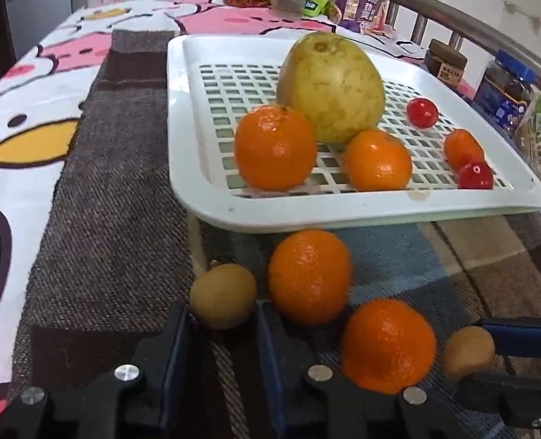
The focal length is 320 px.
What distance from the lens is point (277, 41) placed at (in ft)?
0.984

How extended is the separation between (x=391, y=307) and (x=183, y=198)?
9.2cm

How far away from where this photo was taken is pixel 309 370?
0.081 m

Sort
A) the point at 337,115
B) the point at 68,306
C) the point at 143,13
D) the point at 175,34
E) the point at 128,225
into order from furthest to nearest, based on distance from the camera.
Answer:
the point at 143,13, the point at 175,34, the point at 337,115, the point at 128,225, the point at 68,306

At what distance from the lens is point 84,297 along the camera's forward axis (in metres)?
0.119

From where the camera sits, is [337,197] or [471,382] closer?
[471,382]

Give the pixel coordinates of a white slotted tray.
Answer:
(356, 215)

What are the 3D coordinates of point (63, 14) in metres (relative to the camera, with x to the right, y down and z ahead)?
(-1.328, -1.444, 1.480)

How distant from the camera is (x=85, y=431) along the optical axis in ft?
0.163

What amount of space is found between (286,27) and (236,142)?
1.523ft

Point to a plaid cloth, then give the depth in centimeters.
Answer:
[122, 196], 16.1 centimeters

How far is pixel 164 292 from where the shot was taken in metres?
0.130

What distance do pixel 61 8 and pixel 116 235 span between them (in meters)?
2.337

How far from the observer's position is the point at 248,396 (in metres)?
0.107

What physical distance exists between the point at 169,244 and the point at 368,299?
0.332ft

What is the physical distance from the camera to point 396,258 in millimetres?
168

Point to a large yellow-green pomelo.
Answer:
(329, 87)

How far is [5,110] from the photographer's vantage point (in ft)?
0.723

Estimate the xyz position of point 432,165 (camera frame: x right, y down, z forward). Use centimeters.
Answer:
(13.0, -4.3, 22.7)

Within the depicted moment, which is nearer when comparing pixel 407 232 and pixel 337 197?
pixel 337 197
